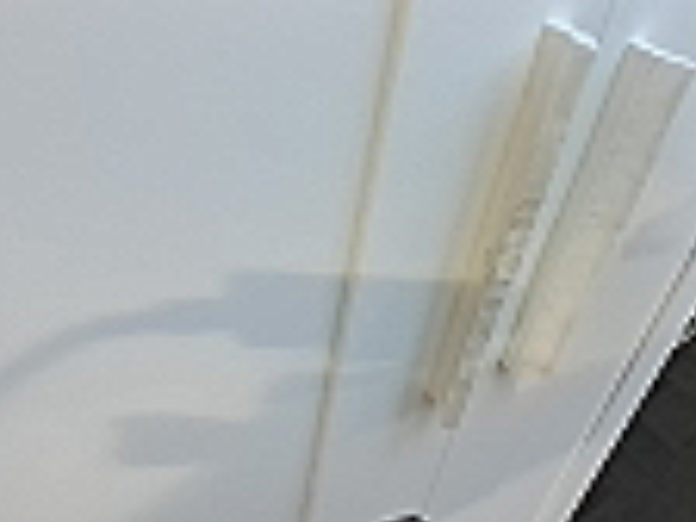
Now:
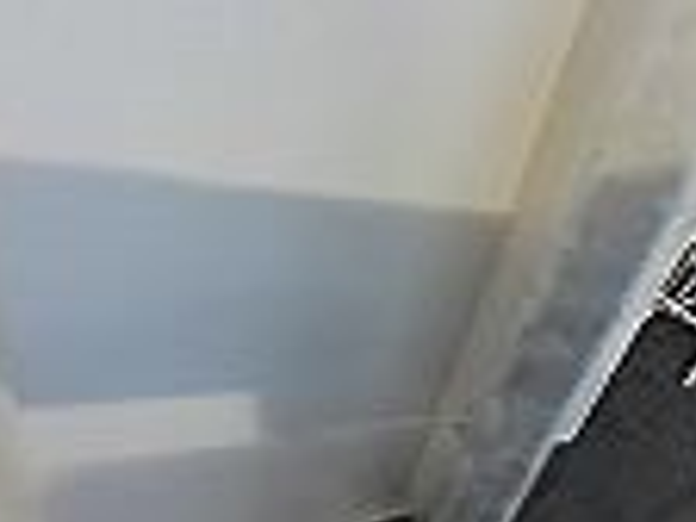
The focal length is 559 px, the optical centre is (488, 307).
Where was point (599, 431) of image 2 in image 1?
[640, 449]
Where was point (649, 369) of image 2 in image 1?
[687, 388]
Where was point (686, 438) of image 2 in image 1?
out of view
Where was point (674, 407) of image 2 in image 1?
out of view
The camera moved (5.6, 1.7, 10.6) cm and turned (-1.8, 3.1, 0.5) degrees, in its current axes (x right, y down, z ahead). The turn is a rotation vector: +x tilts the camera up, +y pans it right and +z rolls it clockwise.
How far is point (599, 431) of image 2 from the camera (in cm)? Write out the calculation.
Same point in image 1: (640, 449)
Lens distortion: small
Without the rotation = (640, 449) rotated by (1.8, -3.1, -0.5) degrees = (608, 428)
Shift in x = 608 - 599 = 9 px, too small to triangulate
Depth by eye ≈ 160.6 cm
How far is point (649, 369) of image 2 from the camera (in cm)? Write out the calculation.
Same point in image 1: (687, 388)
Lens distortion: small
Without the rotation = (687, 388) rotated by (1.8, -3.1, -0.5) degrees = (653, 367)
Shift in x = 653 - 649 = 4 px, too small to triangulate
Depth by eye ≈ 192.6 cm
